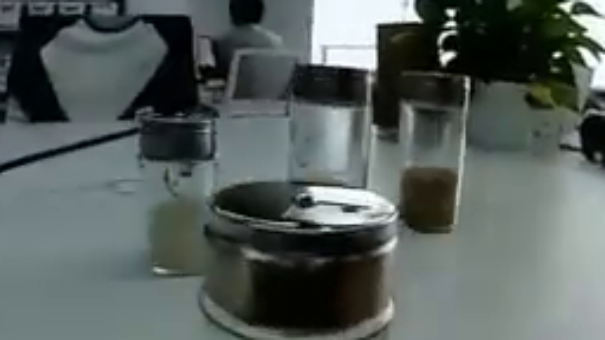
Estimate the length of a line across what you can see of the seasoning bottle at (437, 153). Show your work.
Physical size: about 4.7 cm
Opposite edges: (402, 153), (462, 153)
Apparent size = 462 - 402 = 60 px
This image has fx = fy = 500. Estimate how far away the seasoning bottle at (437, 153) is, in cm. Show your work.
Distance from the camera = focal length * physical size / apparent size = 500 * 4.7 / 60 = 39.2 cm
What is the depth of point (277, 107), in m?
2.77
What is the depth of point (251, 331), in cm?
10.0
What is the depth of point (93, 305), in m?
0.23
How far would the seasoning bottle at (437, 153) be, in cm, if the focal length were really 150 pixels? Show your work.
Distance from the camera = focal length * physical size / apparent size = 150 * 4.7 / 60 = 11.8 cm
